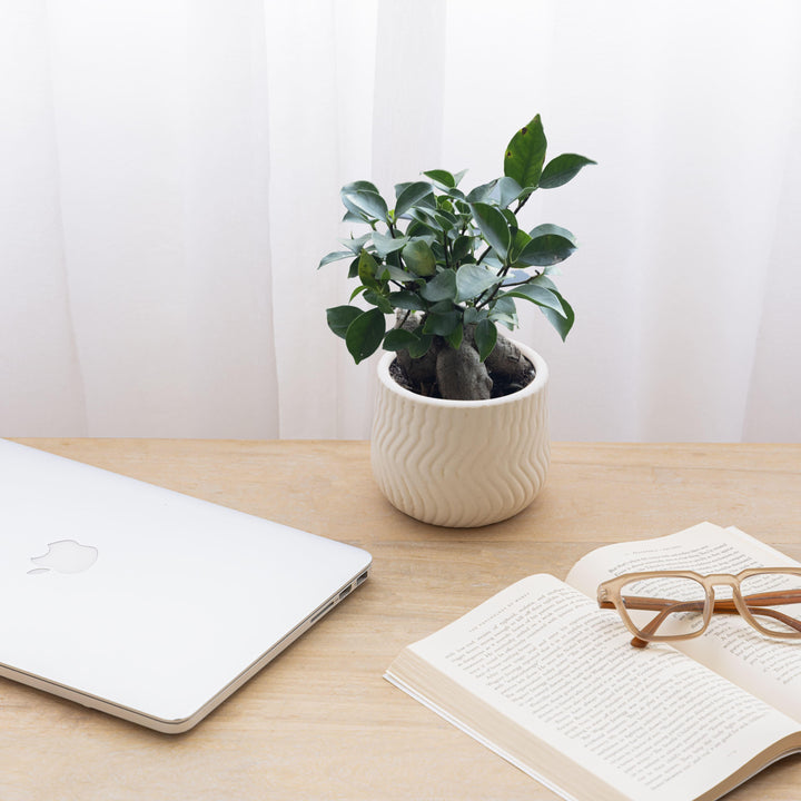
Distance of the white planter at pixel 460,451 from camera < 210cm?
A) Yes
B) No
A)
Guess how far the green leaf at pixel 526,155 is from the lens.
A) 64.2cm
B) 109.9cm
B)
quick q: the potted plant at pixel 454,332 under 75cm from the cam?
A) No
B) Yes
A)
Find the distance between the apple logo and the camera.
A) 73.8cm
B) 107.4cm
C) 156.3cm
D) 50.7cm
B)
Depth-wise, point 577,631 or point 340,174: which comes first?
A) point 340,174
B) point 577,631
B)
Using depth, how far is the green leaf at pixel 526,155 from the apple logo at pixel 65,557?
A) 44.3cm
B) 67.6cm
A)
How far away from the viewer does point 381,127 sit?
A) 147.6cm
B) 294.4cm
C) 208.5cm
A)
